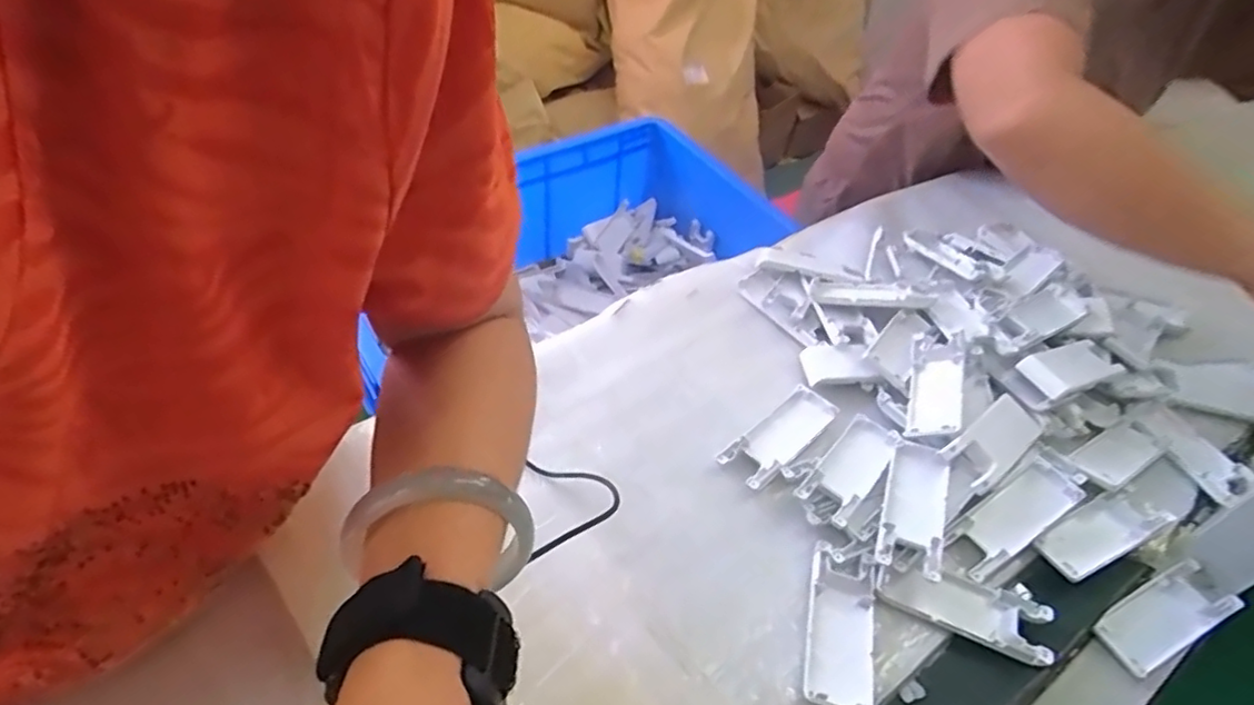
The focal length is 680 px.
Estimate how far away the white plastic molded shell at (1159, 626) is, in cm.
45.3
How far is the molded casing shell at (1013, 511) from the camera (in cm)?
48.0
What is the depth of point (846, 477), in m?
0.49
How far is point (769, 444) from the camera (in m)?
0.52
